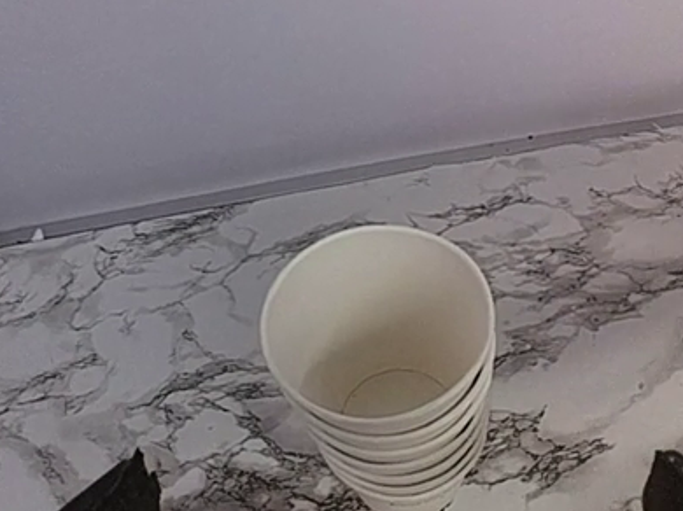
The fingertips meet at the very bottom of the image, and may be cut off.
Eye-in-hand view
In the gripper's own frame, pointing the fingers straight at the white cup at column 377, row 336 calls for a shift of 10 mm left and 97 mm down.
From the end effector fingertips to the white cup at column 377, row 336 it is 193 mm.
